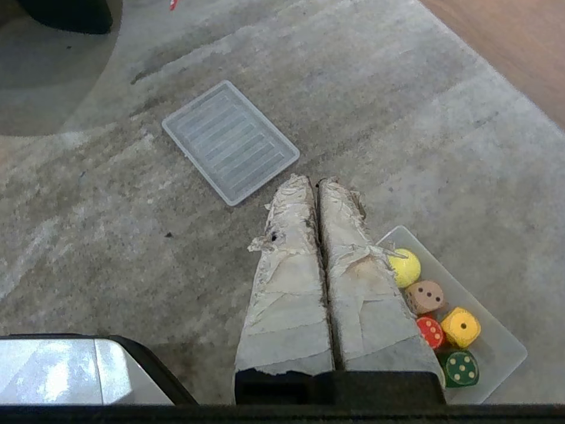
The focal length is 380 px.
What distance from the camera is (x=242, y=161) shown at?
79.0 cm

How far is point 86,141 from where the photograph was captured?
0.842 m

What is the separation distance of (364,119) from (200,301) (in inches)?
19.76

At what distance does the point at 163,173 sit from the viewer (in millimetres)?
794

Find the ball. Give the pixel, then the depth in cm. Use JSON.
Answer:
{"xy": [405, 267], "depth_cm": 62.1}

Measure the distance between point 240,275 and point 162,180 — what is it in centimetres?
26.6

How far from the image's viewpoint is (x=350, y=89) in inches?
33.49

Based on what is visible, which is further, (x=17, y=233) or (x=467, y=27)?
(x=467, y=27)

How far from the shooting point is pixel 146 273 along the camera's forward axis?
711 millimetres

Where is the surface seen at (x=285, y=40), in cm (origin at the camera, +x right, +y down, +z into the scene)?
(0.5, -41.8, 92.5)

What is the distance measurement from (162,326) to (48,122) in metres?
0.564

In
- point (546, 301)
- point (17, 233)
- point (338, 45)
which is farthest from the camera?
point (338, 45)

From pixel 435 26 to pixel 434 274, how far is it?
2.084ft

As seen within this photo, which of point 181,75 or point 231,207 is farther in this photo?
point 181,75

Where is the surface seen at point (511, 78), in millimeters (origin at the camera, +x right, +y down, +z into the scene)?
(508, -297, 837)

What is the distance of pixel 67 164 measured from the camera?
2.697ft

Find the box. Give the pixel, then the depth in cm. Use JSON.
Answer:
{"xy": [497, 347], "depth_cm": 58.2}

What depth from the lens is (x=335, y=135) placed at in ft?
2.635

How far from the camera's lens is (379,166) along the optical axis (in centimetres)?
76.7
